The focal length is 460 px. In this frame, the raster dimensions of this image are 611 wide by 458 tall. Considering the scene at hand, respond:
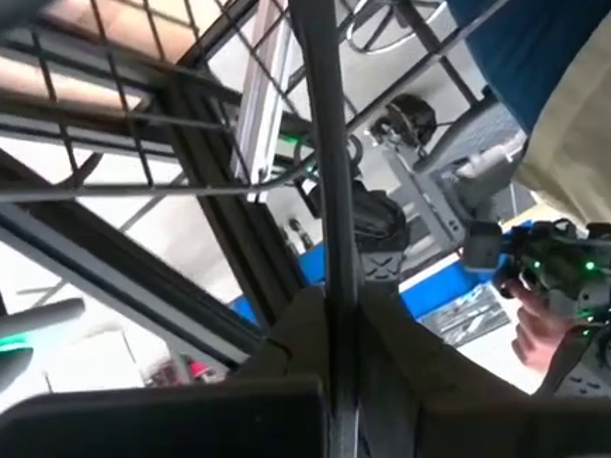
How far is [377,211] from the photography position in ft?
1.567

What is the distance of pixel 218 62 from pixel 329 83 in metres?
0.234

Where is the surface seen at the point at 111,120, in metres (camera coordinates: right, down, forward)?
(-0.129, -0.073, 0.303)

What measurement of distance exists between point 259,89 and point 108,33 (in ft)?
0.295

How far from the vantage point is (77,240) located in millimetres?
172

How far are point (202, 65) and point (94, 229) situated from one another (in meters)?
0.159

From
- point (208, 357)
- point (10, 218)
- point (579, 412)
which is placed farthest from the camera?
point (208, 357)

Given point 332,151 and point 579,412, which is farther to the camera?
point 332,151

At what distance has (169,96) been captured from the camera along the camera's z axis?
0.293 metres

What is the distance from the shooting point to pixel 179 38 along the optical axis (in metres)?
0.287

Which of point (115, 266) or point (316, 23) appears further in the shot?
point (115, 266)

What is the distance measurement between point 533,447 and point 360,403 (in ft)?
0.193

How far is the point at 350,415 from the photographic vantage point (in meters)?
0.092

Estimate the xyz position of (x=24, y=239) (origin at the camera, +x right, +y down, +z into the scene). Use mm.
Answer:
(-104, 4, 169)

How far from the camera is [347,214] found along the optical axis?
0.094 m

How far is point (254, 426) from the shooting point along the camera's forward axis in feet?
0.116

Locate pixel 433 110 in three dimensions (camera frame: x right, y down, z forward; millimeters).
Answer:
(800, -744, 2837)

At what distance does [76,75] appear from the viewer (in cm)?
25.1

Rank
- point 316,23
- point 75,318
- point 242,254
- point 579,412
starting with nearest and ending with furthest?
point 579,412 < point 316,23 < point 242,254 < point 75,318

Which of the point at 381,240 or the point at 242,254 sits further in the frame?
the point at 381,240

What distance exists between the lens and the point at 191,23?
0.279m

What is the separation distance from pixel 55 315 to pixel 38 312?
0.58 inches

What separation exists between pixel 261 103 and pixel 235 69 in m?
0.035
